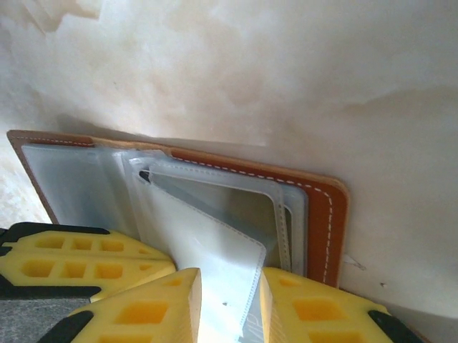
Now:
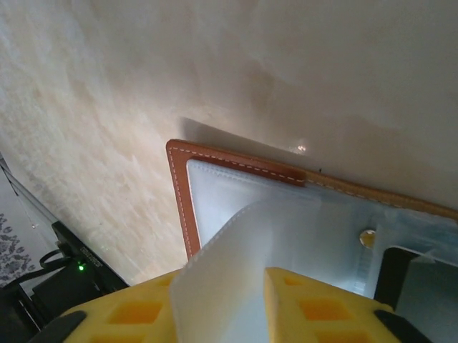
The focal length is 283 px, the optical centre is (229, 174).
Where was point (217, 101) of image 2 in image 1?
[28, 114]
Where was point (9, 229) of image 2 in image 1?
out of view
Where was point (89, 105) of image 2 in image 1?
out of view
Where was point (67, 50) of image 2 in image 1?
out of view
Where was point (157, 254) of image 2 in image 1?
hidden
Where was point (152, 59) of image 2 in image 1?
out of view
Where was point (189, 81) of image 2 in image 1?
[12, 104]
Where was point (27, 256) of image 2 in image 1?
out of view
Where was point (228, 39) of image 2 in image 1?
[13, 73]
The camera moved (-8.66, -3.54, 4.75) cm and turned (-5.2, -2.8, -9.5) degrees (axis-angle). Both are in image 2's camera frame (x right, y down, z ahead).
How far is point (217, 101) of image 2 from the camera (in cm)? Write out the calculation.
Same point in image 1: (28, 114)
Lens distortion: small
Corrected for the turn = (28, 114) rotated by (5.2, 2.8, 9.5) degrees = (57, 58)
Shift in x = 57 − 217 = -160 px
Pixels from centre = 57 − 229 = -172 px
Depth = (focal length × move right − pixels from centre × move ahead) ÷ shift = (283 × (-8.66) − (-172) × 4.75) ÷ (-160) = (-2450.78 − (-817)) ÷ (-160) = -1633.78 ÷ (-160) = 10.2 cm
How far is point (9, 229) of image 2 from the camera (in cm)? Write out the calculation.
Same point in image 1: out of view, so can't triangulate
Estimated depth ≈ 54.1 cm
